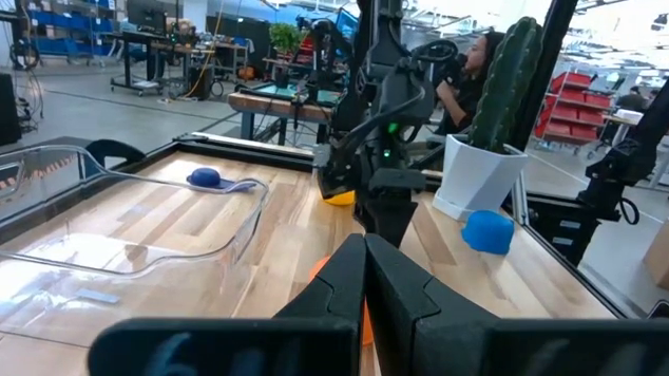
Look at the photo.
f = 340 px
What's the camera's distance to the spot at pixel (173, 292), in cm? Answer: The camera is separated from the spot at pixel (173, 292) by 34.4cm.
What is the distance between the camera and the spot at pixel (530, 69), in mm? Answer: The spot at pixel (530, 69) is at a depth of 550mm.
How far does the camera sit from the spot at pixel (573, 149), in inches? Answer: Looking through the camera, the spot at pixel (573, 149) is about 206.6in away.
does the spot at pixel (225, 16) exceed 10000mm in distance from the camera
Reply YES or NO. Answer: NO
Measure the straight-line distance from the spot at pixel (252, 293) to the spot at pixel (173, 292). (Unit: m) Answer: A string stretched from the spot at pixel (252, 293) to the spot at pixel (173, 292) would measure 0.078m.
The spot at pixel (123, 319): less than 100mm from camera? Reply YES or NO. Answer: NO
